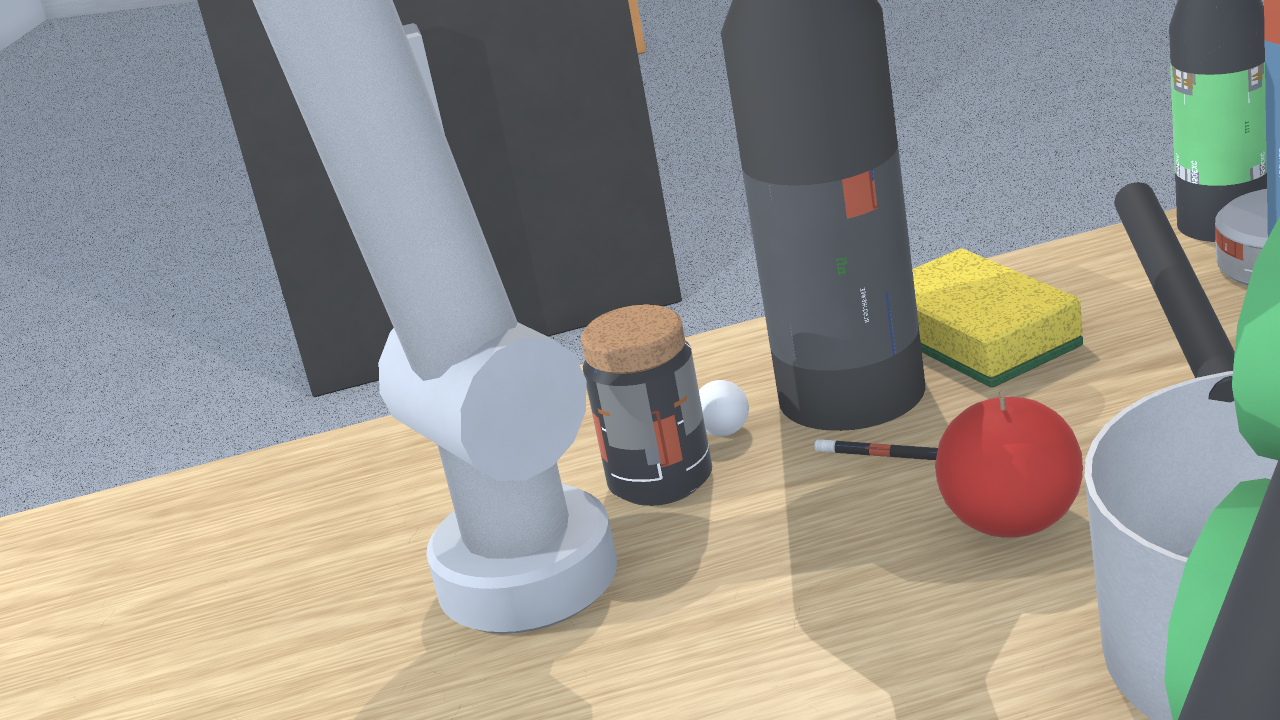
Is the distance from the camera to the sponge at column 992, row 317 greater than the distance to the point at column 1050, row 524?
Yes.

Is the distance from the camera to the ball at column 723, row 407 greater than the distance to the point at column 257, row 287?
No.

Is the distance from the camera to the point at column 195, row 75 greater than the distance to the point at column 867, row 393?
Yes.

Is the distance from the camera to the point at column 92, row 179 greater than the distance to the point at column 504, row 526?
Yes.

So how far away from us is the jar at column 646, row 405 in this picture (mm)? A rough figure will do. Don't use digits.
Nine hundred eighty-four millimetres.

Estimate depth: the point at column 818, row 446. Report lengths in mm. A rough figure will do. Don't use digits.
One thousand thirty-seven millimetres.

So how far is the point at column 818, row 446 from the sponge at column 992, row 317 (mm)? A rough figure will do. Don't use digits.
One hundred thirty-seven millimetres.

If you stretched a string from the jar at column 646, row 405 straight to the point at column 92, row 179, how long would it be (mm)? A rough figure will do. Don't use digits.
Three thousand forty-nine millimetres.

